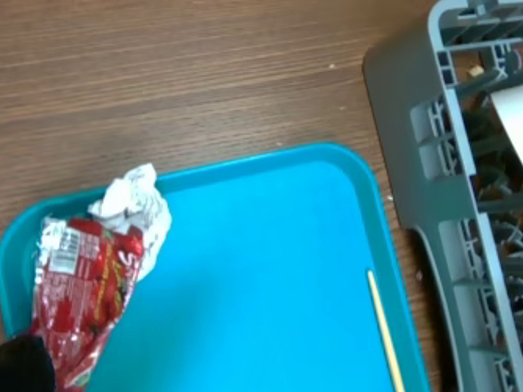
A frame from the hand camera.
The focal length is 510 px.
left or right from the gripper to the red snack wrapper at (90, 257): Left.
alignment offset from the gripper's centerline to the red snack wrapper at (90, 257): 14 centimeters to the left, 13 centimeters down.
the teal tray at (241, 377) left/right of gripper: Left.
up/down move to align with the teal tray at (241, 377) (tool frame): 24 centimeters down.
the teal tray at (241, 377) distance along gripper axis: 22 centimeters.
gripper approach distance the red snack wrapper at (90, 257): 22 centimeters.
